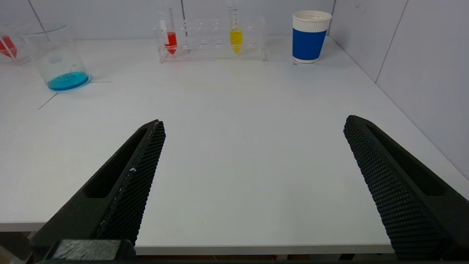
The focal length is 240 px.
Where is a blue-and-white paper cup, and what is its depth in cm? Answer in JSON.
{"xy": [311, 21], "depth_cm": 45.2}
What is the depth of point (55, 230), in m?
0.07
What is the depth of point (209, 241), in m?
0.22
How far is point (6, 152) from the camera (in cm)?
31.7
